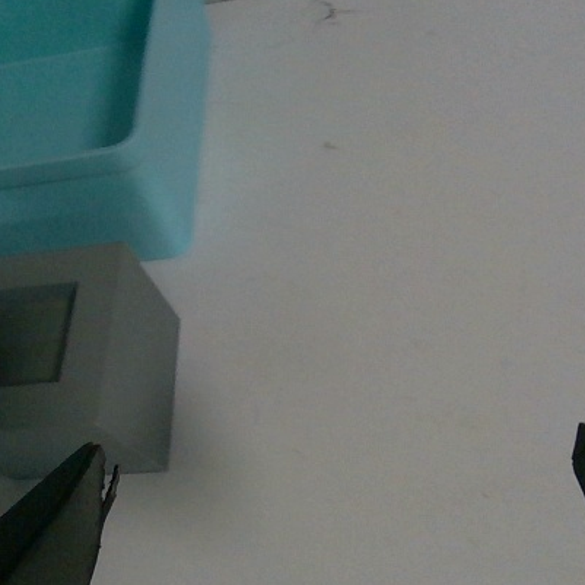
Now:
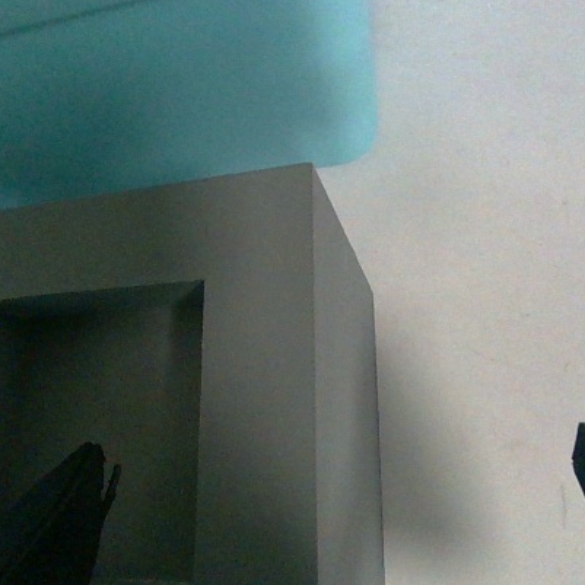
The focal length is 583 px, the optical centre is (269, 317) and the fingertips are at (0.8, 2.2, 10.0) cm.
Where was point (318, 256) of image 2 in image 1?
[121, 280]
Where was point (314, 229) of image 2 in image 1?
[119, 266]
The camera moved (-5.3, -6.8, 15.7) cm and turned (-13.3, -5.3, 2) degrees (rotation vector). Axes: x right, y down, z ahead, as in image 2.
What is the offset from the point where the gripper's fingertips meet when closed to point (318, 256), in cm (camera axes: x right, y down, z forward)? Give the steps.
In image 1: (121, 280)
Lens distortion: small
Without the rotation = (121, 280) rotated by (13.3, 5.3, -2) degrees = (169, 146)
Disparity in x = 169 - 318 = -149 px
Pixels from centre = 169 - 269 = -100 px
Depth = (focal length * move right - pixels from centre * move ahead) / disparity = (583 * (-5.3) - (-100) * 15.7) / (-149) = (-3089.9 - (-1570)) / (-149) = -1519.9 / (-149) = 10.2 cm
Right of the camera = (x - centre x) * depth / focal length = (318 - 269) * 10.2 / 583 = 0.9 cm
Down from the camera = (y - centre y) * depth / focal length = (256 - 317) * 10.2 / 583 = -1.1 cm
From the fingertips = (right, down, depth) - fingertips = (0.9, -1.1, 10.2) - (0.8, 2.2, 10.0) = (0.1, -3.3, 0.2) cm
Between the fingers? no
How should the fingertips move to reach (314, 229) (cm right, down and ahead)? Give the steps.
In image 1: (119, 266)
Lens distortion: small
Without the rotation = (119, 266) rotated by (13.3, 5.3, -2) degrees = (166, 131)
Disparity in x = 166 - 314 = -148 px
Pixels from centre = 166 - 269 = -103 px
Depth = (focal length * move right - pixels from centre * move ahead) / disparity = (583 * (-5.3) - (-103) * 15.7) / (-148) = (-3089.9 - (-1617.1)) / (-148) = -1472.8 / (-148) = 10.0 cm
Right of the camera = (x - centre x) * depth / focal length = (314 - 269) * 10.0 / 583 = 0.8 cm
Down from the camera = (y - centre y) * depth / focal length = (229 - 317) * 10.0 / 583 = -1.5 cm
From the fingertips = (right, down, depth) - fingertips = (0.8, -1.5, 10.0) - (0.8, 2.2, 10.0) = (0.0, -3.7, 0.0) cm
Between the fingers? no
